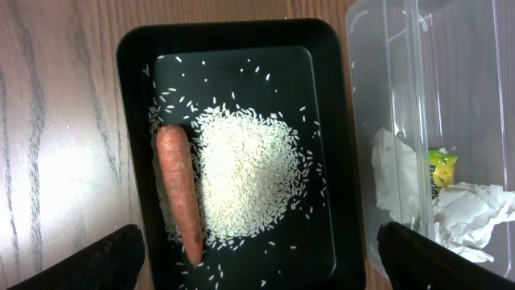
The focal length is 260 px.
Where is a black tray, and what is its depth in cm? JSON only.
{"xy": [290, 47], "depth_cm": 26.5}
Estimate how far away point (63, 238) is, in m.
0.227
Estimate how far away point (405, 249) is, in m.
0.076
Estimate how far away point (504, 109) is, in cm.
25.0
